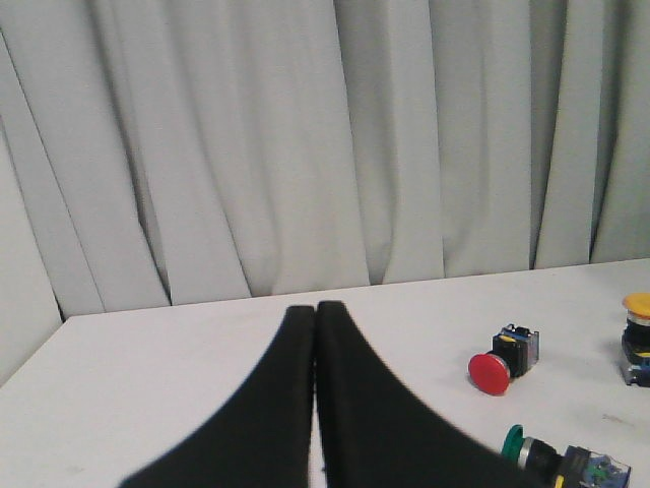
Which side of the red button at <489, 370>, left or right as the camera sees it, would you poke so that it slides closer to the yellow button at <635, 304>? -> Left.
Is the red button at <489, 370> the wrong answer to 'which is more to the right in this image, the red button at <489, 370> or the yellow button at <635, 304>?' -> Yes.
